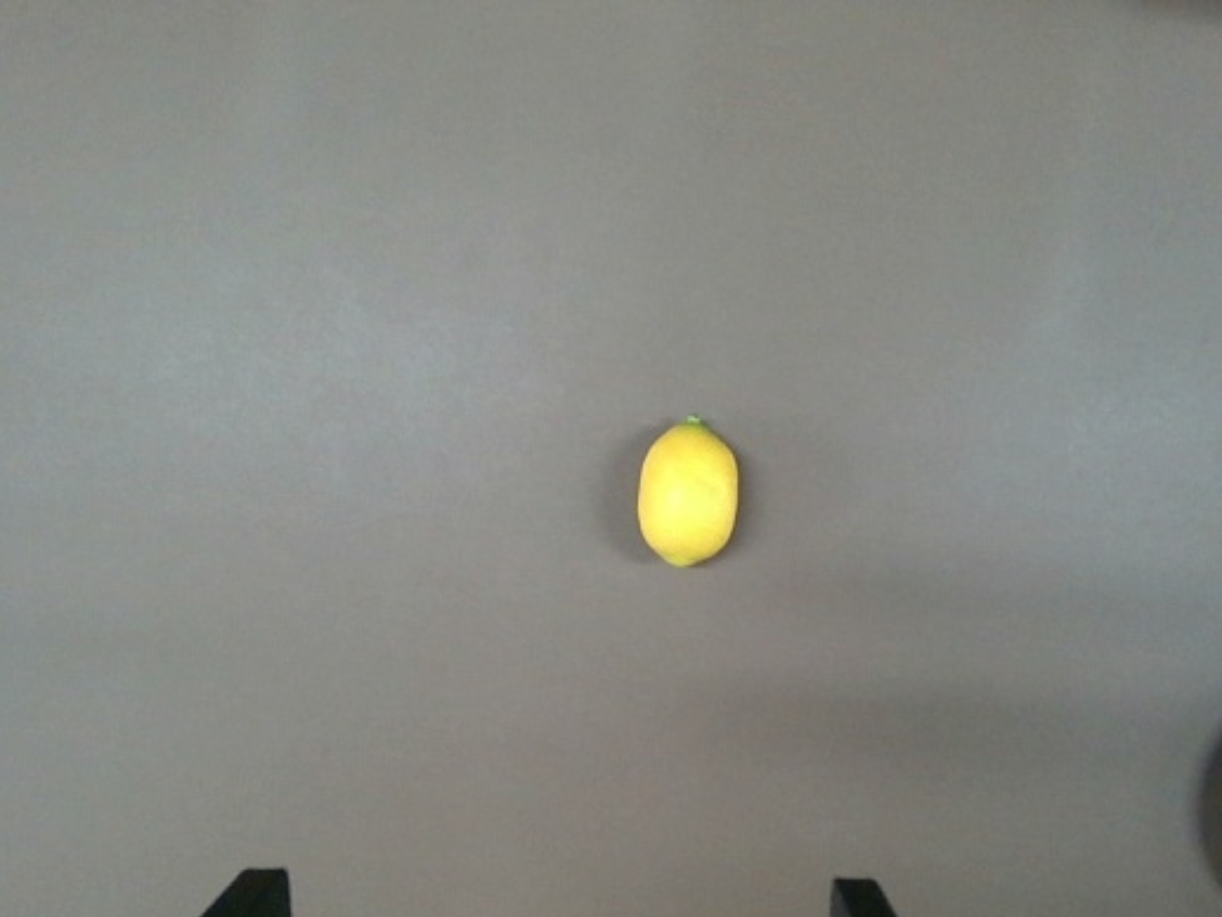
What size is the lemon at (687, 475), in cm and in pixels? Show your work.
Actual span ≈ 9.1 cm
Endpoints: (687, 419), (687, 566)
Span in the image = 566 − 419 = 147 px
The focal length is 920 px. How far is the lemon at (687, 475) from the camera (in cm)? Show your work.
Distance = focal length × actual span / span in the image = 920 × 9.1 / 147 = 57.0 cm
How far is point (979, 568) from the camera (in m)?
0.61
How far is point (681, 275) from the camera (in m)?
0.59
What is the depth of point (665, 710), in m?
0.63
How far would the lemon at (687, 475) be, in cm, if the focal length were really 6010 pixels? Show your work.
Distance = focal length × actual span / span in the image = 6010 × 9.1 / 147 = 372.0 cm
